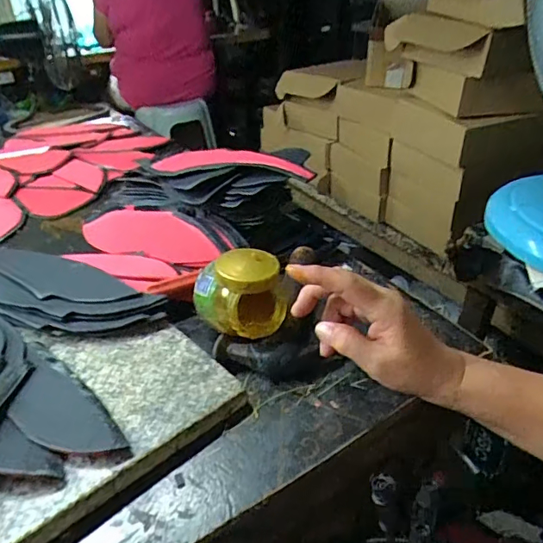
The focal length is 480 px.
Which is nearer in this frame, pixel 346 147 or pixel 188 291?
pixel 188 291

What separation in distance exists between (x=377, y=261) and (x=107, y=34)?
1470mm

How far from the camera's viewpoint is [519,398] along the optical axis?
36.1 cm

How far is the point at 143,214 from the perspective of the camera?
594 millimetres

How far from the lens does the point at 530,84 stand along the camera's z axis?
0.828 metres

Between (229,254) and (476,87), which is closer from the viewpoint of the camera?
(229,254)

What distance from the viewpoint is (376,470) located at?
1.379ft

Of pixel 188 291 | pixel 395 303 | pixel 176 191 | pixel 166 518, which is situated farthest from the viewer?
pixel 176 191

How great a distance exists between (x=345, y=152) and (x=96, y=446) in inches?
41.75

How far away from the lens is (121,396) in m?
0.389

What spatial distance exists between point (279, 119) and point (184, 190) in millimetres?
949

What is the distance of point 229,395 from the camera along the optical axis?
0.385 metres

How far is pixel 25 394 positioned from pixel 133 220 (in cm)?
26.8

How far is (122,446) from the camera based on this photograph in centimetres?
34.2

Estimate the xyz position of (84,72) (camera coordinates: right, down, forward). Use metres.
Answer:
(-0.752, -0.797, 1.943)

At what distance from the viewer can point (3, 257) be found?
0.553 metres

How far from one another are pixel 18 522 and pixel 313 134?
116.1cm

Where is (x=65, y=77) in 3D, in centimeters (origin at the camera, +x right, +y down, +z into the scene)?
(-78.8, -74.2, 185.0)

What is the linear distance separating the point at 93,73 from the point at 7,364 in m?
1.892

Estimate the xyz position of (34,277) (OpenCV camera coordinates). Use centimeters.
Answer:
(-24.4, 0.6, 49.9)

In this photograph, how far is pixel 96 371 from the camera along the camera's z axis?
41.4 centimetres

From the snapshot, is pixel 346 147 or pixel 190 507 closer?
pixel 190 507

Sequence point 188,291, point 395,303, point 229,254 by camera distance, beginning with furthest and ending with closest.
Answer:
1. point 188,291
2. point 229,254
3. point 395,303
